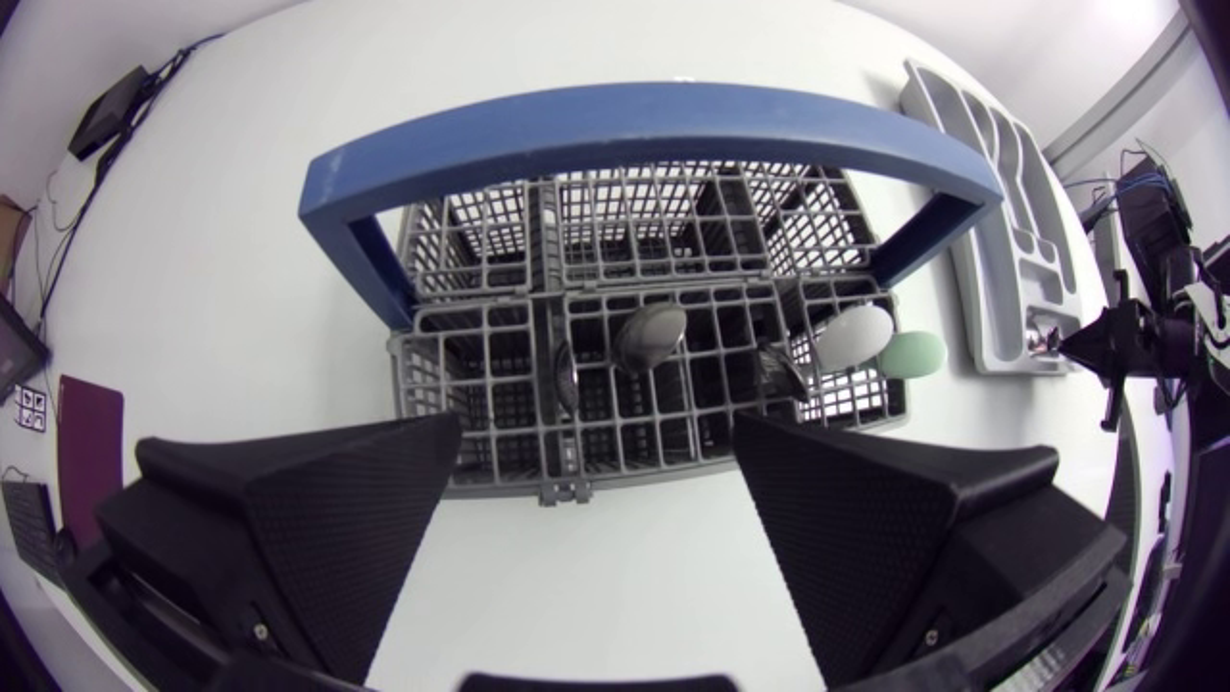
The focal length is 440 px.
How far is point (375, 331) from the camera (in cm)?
27.9
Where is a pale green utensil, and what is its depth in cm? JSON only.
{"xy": [915, 356], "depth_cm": 14.9}
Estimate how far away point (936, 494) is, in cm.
3.9
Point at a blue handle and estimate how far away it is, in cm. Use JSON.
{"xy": [654, 131], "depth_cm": 7.4}
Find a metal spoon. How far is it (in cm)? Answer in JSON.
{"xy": [654, 331], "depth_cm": 13.9}
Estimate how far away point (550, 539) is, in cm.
24.6
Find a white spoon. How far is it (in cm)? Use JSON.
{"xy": [852, 337], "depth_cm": 14.4}
